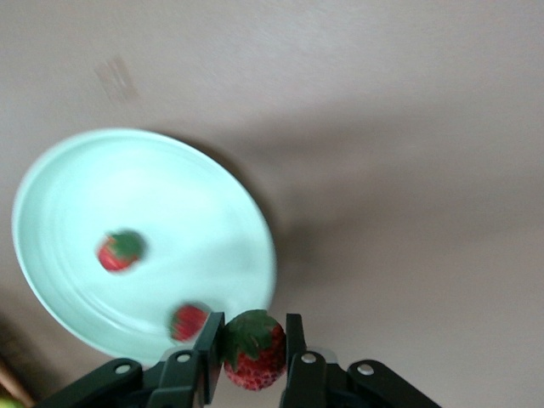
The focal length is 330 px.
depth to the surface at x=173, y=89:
22.9 centimeters
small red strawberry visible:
Yes
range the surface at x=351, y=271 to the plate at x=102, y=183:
20.7 centimeters
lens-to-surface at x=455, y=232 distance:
25.0 centimeters
